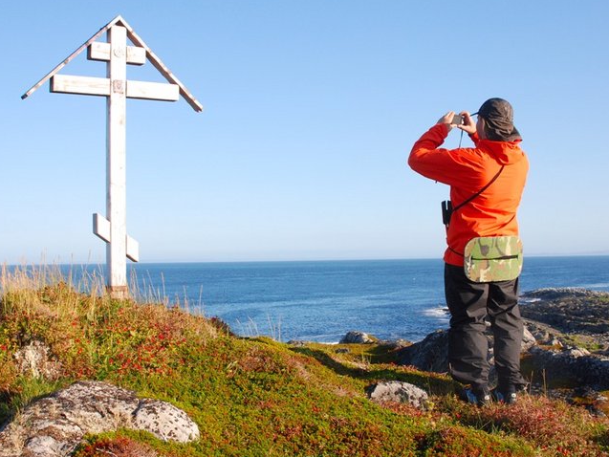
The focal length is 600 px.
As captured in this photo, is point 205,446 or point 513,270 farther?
point 513,270

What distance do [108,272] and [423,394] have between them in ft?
16.9

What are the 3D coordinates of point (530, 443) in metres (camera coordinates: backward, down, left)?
(-5.87, 2.12, -2.23)

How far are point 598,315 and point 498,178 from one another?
3626cm

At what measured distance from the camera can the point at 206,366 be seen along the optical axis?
7210 mm

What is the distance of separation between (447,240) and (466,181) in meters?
0.85

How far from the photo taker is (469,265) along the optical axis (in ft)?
22.9

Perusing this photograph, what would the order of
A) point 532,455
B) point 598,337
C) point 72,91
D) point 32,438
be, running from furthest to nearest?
1. point 598,337
2. point 72,91
3. point 532,455
4. point 32,438

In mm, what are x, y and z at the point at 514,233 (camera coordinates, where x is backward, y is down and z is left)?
(-7294, 65, -2585)

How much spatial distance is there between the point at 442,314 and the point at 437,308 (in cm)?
678

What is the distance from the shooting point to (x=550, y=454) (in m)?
5.63

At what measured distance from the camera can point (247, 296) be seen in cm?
7565

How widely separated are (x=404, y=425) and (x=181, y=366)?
2.73 metres

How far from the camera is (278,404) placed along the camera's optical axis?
6.25m

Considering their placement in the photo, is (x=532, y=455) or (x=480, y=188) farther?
(x=480, y=188)

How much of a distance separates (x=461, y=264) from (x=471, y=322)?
28.4 inches

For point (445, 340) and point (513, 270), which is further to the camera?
point (445, 340)

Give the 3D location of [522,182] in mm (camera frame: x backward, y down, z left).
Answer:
(-7213, -563, -2650)

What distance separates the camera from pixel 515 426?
245 inches

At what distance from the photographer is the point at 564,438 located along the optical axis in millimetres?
5982

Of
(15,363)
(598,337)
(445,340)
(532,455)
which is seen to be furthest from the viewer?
(598,337)

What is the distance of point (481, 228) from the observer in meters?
7.03

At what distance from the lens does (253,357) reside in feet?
25.0
